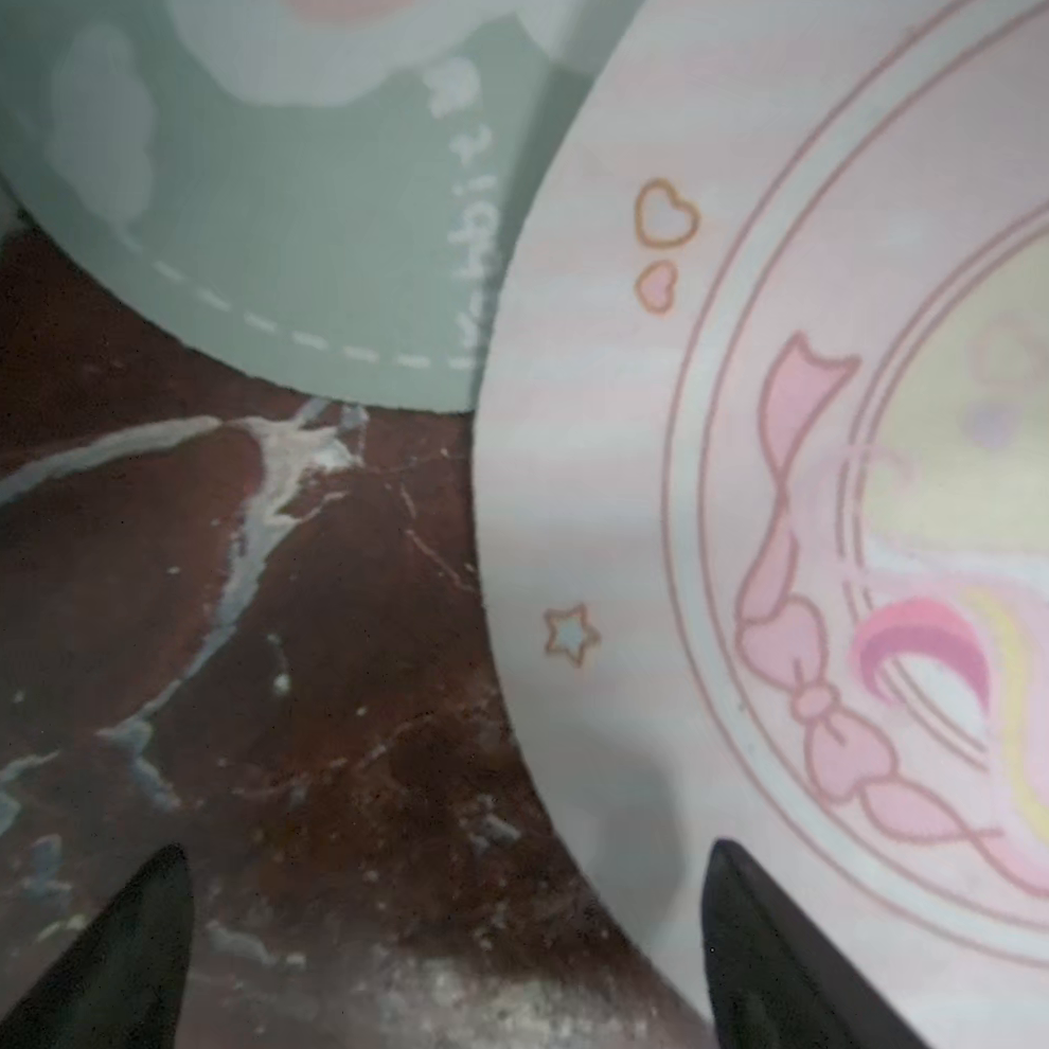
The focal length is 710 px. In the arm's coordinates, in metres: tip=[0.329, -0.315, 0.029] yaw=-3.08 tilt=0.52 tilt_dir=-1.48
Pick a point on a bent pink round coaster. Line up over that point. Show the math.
Bent pink round coaster: pixel (973, 422)
Spot straight below the gripper: (447, 829)
Gap right in the picture ~ 0.071 m
Gap up in the picture ~ 0.055 m
Picture right, in the arm's axes = (cos(yaw), sin(yaw)) = (cos(-3.08), sin(-3.08)) = (-0.998, -0.062)
Picture up, in the arm's axes = (-sin(yaw), cos(yaw)) = (0.062, -0.998)
Move = gap right * picture right + gap up * picture up = 0.071 * (-0.998, -0.062) + 0.055 * (0.062, -0.998) = (-0.067, -0.059) m
Goal = tip + move = (0.329, -0.315) + (-0.067, -0.059) = (0.262, -0.374) m
Distance to move = sqrt((-0.067)**2 + (-0.059)**2) = 0.089 m
Lined up before moving (within 0.02 m)? 0.089 >= 0.02, so no
